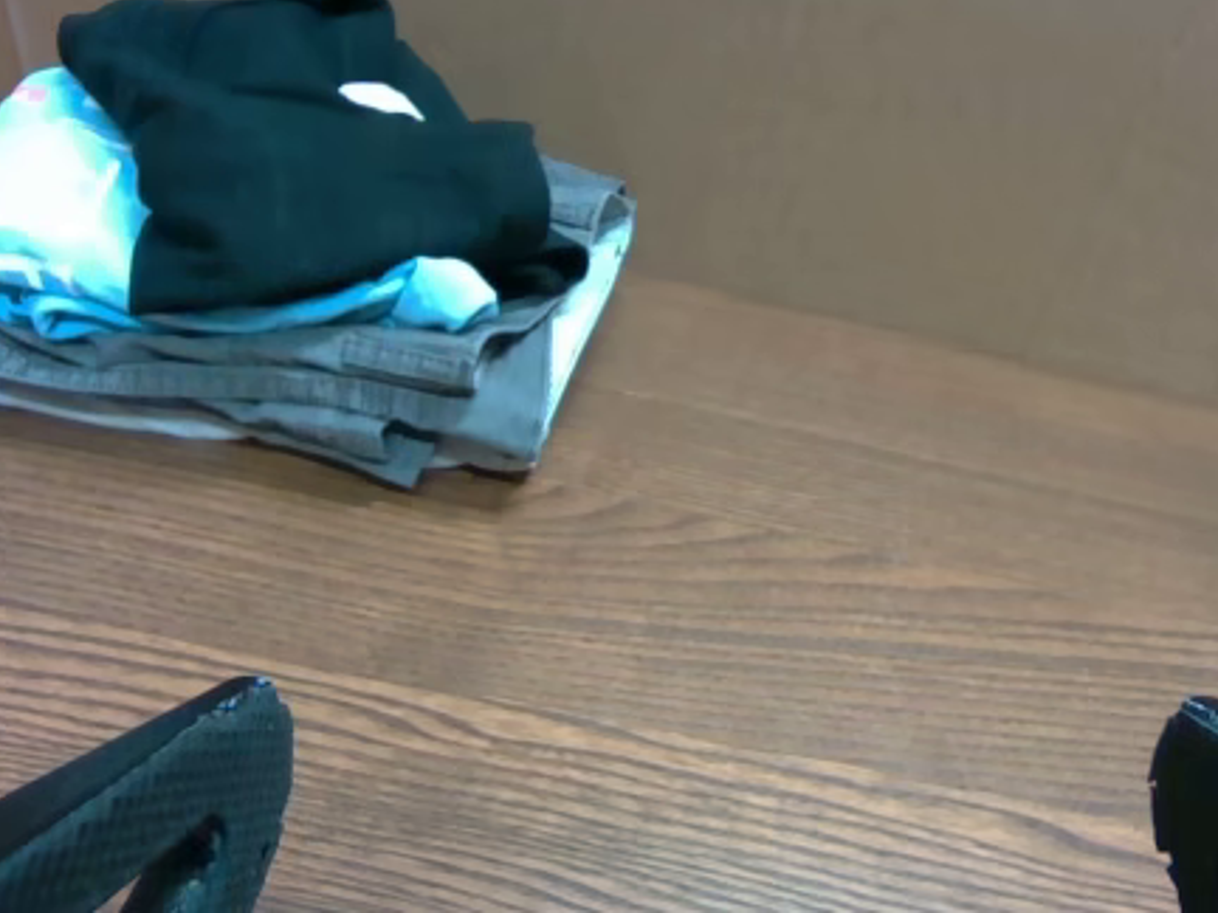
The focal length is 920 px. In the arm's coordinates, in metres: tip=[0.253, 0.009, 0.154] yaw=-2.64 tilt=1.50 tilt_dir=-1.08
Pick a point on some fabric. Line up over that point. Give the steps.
Fabric: pixel (215, 77)
Going straight down, the gripper lands: below the image
Offset right in the image: about -0.208 m
Offset up in the image: about 0.320 m
Image right, in the arm's axes = (cos(yaw), sin(yaw)) = (cos(-2.64), sin(-2.64)) = (-0.877, -0.481)
Image up, in the arm's axes = (-sin(yaw), cos(yaw)) = (0.481, -0.877)
Move = offset right * image right + offset up * image up = -0.208 * (-0.877, -0.481) + 0.320 * (0.481, -0.877) = (0.336, -0.181) m
Target = tip + move = (0.253, 0.009) + (0.336, -0.181) = (0.589, -0.172) m
Distance to move = sqrt(0.336^2 + (-0.181)^2) = 0.382 m
Lined up before moving (within 0.02 m)? 0.382 >= 0.02, so no
